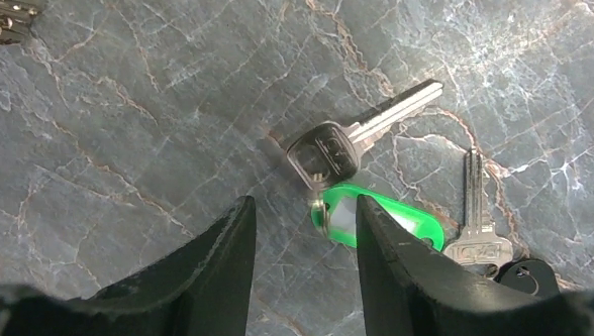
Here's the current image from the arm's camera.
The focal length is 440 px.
distance camera to the point at (x=71, y=91) - 0.142 meters.
true distance the point at (x=409, y=194) to the point at (x=71, y=91) - 0.117 meters.
lens-to-point at (x=422, y=139) distance - 0.142 meters.
the point at (x=425, y=189)–the point at (x=82, y=186) distance - 0.120 meters.
Euclidean distance the point at (x=422, y=139) to the point at (x=88, y=246) - 0.127 meters.
